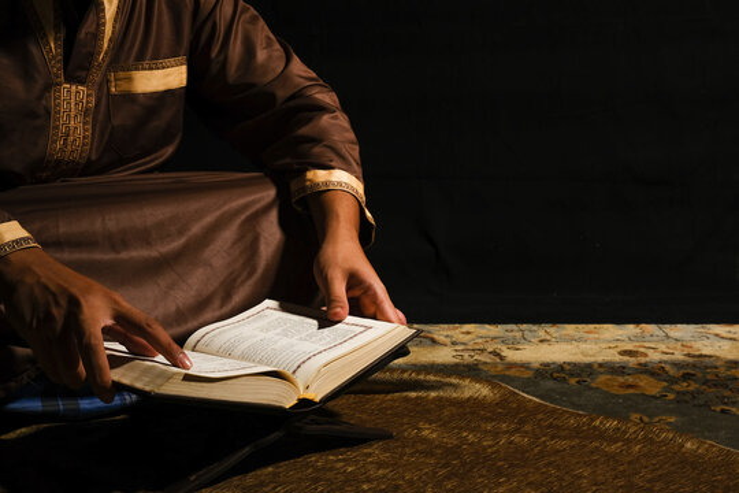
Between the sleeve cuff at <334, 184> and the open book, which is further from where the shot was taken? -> The sleeve cuff
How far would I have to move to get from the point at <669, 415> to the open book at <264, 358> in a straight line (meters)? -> Roughly 0.72 metres
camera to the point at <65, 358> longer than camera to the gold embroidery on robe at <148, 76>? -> No
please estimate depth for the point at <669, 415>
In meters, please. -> Roughly 2.01 metres
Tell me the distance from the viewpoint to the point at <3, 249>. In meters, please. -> Roughly 1.52 metres
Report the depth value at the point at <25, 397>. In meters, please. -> Roughly 1.60 metres
